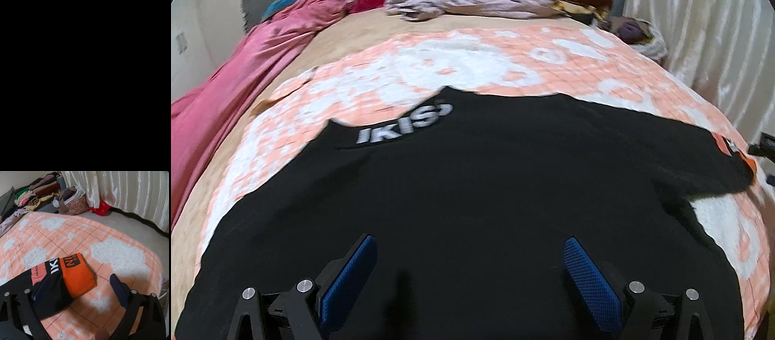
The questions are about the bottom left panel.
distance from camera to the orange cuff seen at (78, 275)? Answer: 14.1 centimetres.
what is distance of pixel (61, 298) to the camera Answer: 12.5 centimetres.
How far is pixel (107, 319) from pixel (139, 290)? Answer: 8.3 centimetres.
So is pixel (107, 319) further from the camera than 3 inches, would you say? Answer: Yes.
